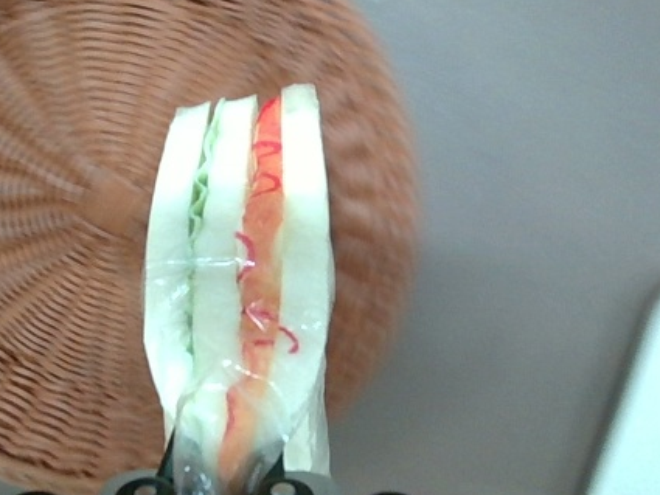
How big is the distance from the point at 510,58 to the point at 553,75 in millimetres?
24

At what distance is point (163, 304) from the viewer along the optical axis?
150mm

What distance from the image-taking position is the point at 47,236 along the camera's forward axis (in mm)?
314

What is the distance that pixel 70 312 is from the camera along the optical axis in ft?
1.05

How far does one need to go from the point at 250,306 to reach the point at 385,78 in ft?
0.48

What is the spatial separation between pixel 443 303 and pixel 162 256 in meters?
0.21

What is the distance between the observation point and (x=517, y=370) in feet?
1.14

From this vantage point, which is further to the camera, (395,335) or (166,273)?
(395,335)

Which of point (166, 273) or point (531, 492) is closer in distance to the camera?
point (166, 273)

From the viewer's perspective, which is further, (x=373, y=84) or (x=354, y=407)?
(x=354, y=407)

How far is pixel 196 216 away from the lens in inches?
6.22

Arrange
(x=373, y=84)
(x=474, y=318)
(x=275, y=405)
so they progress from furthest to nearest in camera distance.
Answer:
(x=474, y=318)
(x=373, y=84)
(x=275, y=405)

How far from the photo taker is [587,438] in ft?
1.16

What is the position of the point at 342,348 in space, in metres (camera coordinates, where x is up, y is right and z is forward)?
(-0.048, 0.005, 0.289)

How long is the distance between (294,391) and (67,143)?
8.97 inches

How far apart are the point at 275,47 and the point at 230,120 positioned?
0.13 meters

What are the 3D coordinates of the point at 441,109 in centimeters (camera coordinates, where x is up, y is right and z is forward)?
(7.2, 5.7, 31.8)

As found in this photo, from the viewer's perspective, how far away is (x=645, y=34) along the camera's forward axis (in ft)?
1.03

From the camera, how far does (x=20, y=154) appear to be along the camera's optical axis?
0.30m

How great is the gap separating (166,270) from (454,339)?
0.22m

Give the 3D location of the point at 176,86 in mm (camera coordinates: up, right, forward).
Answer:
(81, -78, 298)

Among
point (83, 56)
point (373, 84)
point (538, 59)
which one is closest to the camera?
point (373, 84)

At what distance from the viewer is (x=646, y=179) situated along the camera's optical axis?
1.076 feet
